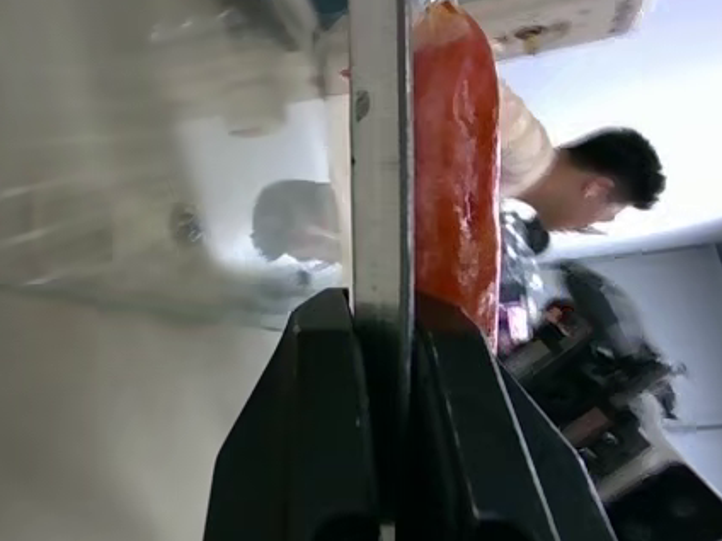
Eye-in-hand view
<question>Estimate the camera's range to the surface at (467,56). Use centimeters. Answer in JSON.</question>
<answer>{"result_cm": 11}</answer>
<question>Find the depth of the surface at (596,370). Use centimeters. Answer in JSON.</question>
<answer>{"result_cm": 27}</answer>
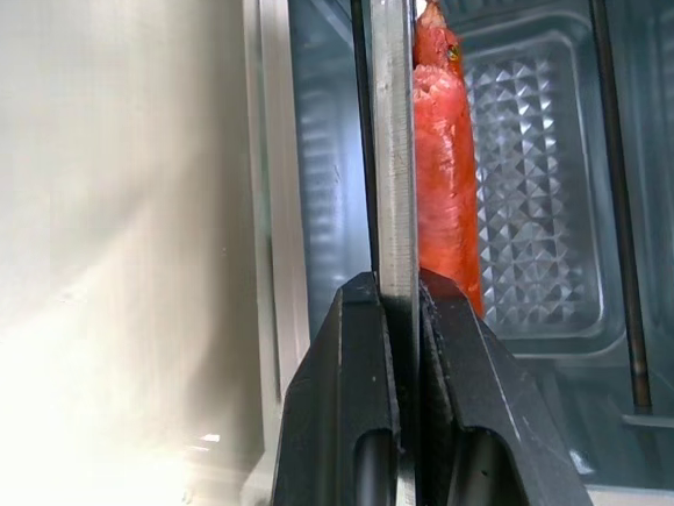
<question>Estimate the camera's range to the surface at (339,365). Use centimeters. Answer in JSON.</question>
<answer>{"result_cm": 6}</answer>
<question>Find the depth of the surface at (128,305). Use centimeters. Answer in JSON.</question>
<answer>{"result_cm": 18}</answer>
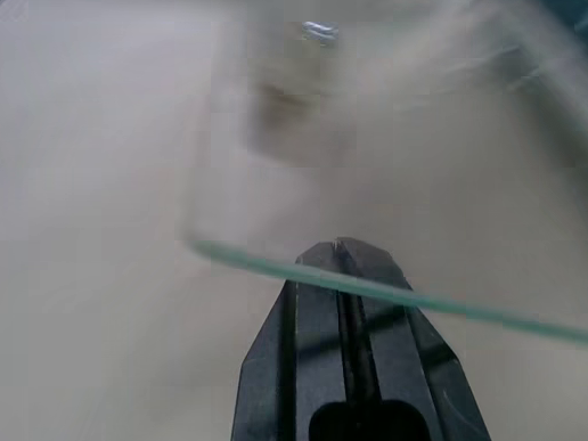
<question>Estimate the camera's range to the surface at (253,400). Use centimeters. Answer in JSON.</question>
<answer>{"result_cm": 6}</answer>
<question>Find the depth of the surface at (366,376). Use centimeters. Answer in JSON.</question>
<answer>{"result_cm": 6}</answer>
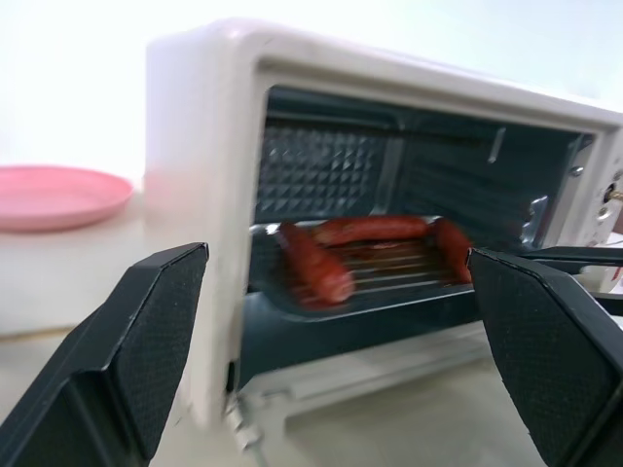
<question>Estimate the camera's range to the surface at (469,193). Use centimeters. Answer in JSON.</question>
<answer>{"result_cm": 38}</answer>
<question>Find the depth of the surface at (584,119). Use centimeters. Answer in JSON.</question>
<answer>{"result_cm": 22}</answer>
